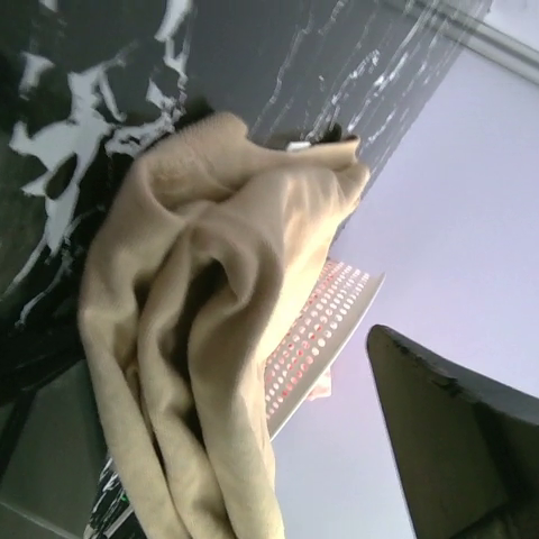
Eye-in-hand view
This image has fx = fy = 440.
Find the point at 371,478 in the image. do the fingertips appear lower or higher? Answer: higher
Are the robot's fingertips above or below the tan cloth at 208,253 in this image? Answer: below
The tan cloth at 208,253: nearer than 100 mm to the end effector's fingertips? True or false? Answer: true
